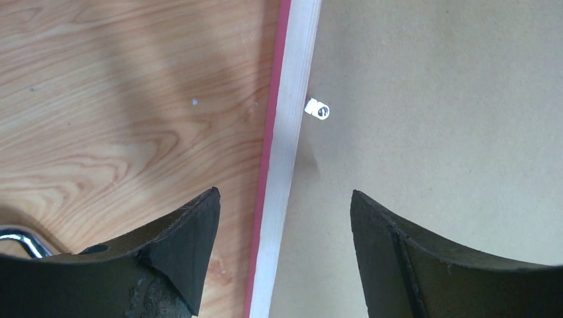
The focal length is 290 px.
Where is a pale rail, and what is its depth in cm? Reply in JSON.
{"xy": [285, 152], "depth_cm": 16.4}
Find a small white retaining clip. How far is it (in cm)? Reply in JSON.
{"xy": [317, 109], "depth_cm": 16.1}
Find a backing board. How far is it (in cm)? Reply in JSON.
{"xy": [431, 132], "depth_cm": 19.2}
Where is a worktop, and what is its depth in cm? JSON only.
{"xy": [119, 99], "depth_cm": 13.7}
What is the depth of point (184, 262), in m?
0.096
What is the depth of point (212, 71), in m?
0.143
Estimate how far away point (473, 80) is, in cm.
18.3
